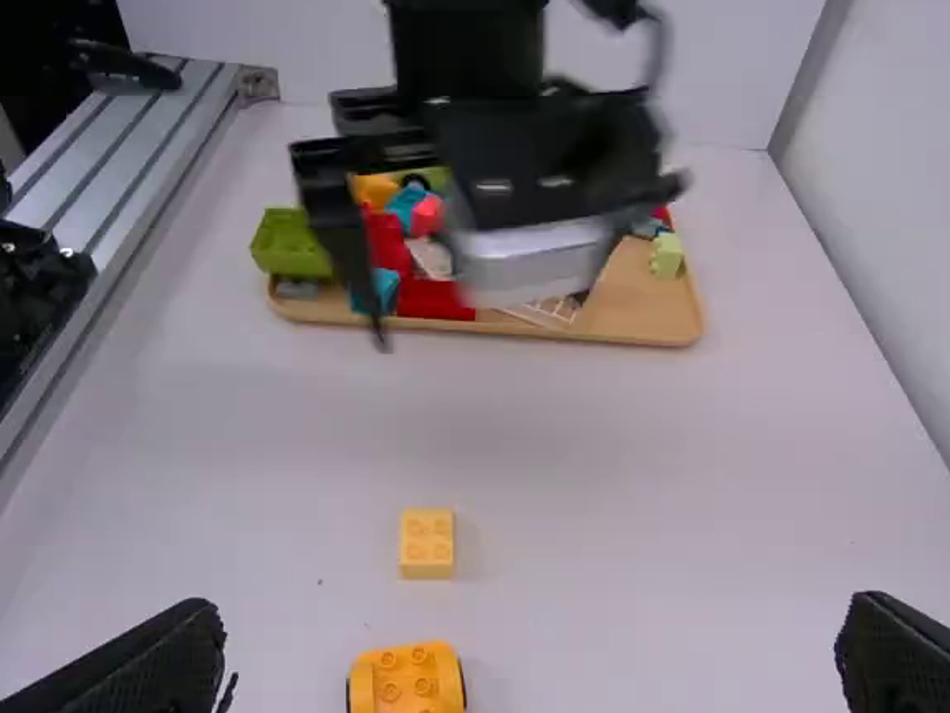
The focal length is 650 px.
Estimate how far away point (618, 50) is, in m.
0.75
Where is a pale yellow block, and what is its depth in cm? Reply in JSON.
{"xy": [427, 528], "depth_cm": 40.1}
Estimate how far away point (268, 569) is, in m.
0.39
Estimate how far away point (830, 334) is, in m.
0.61
